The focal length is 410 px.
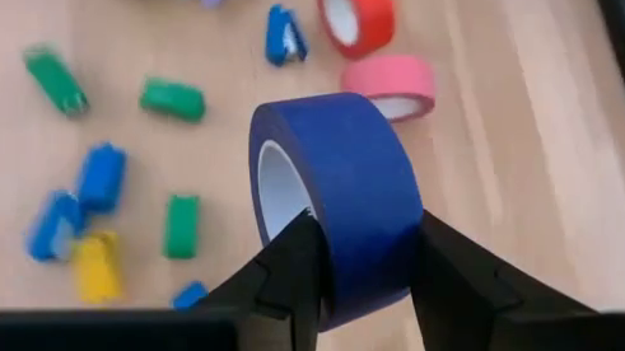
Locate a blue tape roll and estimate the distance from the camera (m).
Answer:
(337,202), 0.091 m

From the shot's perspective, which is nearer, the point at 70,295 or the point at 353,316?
the point at 353,316

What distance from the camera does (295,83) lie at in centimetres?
29.2

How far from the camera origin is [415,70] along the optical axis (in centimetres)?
24.1

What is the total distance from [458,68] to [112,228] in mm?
270

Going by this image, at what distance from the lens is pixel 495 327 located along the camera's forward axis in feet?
0.191

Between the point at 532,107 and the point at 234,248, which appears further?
the point at 532,107

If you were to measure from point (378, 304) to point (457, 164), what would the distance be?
22.2cm

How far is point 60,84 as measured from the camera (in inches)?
9.74

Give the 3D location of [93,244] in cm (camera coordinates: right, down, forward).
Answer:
(-11.7, 3.7, 22.7)

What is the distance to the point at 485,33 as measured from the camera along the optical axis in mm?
328

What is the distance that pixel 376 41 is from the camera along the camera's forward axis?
265 millimetres

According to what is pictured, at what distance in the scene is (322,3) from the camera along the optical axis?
287mm

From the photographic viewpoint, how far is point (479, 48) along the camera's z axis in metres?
0.324

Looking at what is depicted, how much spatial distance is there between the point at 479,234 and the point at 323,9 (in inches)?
7.69

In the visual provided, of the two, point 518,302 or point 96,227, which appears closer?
point 518,302

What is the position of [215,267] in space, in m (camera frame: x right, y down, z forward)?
(-0.059, 0.056, 0.258)

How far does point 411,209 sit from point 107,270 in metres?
0.196
